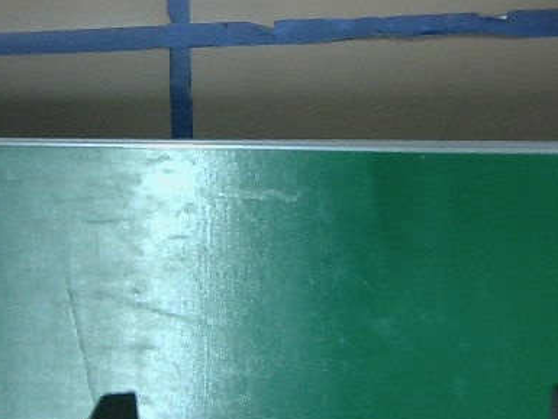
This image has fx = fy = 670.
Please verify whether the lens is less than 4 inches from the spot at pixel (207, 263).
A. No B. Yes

A

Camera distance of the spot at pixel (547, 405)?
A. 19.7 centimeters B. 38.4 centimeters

A

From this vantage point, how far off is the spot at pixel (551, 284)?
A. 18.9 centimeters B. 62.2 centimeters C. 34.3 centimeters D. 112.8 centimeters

A

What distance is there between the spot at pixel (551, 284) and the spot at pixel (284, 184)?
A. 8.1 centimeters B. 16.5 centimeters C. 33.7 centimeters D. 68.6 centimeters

A

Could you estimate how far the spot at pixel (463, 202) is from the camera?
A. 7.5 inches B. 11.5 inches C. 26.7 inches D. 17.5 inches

A

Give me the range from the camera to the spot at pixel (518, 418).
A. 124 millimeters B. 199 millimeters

B

